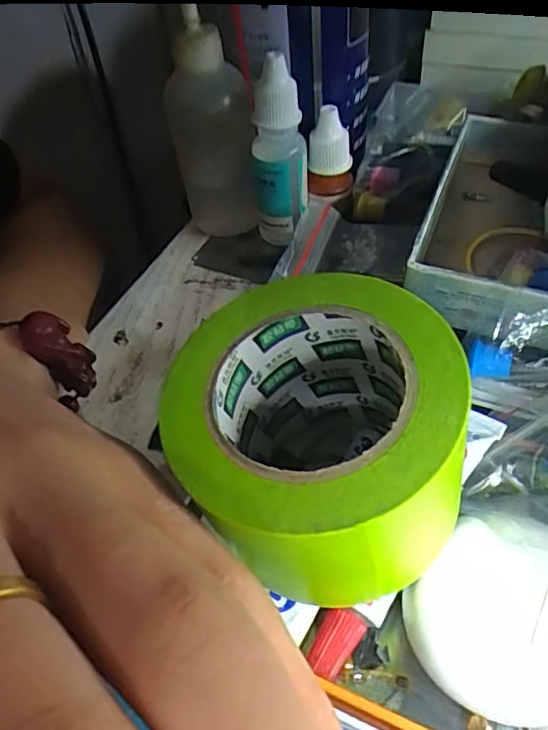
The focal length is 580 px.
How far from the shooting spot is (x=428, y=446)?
0.355 ft

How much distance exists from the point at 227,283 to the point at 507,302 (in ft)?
0.408

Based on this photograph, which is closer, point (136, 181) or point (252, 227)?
point (252, 227)

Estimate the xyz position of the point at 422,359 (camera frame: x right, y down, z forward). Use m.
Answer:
(0.032, -0.001, 0.124)

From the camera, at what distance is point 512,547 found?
0.463 feet

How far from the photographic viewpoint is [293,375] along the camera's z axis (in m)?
0.156

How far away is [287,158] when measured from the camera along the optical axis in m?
0.238

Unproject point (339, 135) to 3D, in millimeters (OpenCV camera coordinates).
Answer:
(28, -97, 244)

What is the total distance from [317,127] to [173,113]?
0.061 meters

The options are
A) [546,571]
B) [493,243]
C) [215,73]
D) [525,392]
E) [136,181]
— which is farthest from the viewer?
[136,181]

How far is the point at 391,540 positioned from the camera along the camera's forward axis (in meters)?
0.114

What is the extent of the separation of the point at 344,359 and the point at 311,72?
15.1 centimetres

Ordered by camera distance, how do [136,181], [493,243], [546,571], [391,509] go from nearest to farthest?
[391,509] < [546,571] < [493,243] < [136,181]

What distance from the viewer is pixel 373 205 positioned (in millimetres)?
247

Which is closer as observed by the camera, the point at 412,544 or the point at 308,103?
the point at 412,544

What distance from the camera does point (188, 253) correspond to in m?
0.268

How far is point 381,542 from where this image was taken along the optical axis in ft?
0.368

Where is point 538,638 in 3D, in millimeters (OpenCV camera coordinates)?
(60, 62, 131)

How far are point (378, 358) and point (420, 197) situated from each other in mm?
106

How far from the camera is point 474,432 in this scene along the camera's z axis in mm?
167

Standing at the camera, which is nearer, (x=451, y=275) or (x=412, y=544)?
(x=412, y=544)

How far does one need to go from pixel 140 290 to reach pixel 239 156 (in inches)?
2.81

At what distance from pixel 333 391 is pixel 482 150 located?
127 mm
